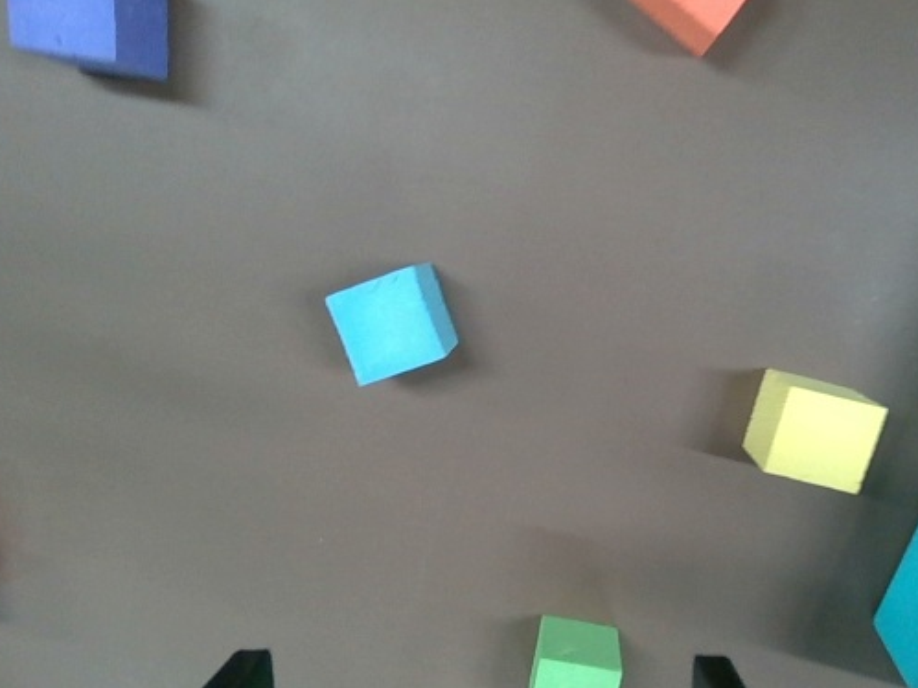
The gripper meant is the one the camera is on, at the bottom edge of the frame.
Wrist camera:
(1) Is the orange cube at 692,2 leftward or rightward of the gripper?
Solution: Right.
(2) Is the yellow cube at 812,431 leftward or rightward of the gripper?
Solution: Right.
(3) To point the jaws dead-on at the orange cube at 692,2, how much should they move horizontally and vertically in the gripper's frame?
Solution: Right by 10.1 cm and up by 25.9 cm.
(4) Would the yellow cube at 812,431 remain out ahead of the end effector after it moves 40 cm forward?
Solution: No.
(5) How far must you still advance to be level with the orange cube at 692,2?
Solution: 26.1 cm.
